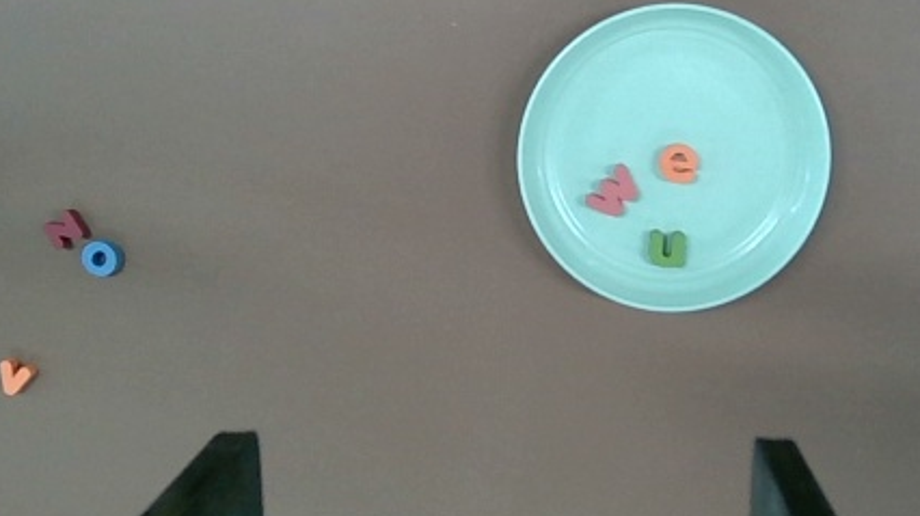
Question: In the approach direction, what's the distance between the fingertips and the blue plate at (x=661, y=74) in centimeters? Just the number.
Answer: 39

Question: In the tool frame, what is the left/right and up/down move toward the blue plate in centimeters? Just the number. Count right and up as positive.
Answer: +7, +7

